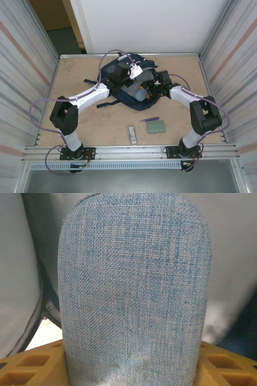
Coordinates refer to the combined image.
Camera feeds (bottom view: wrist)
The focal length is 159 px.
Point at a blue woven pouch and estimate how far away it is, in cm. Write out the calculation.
Location: (134, 285)
Edge pixels: (58, 289), (206, 289)
Span in the image = 206 - 58 = 148 px
Real span: about 6.1 cm
Distance from the camera = focal length * real span / span in the image = 159 * 6.1 / 148 = 6.6 cm
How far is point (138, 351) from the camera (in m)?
0.066
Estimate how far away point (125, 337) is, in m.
0.066
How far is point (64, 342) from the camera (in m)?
0.074
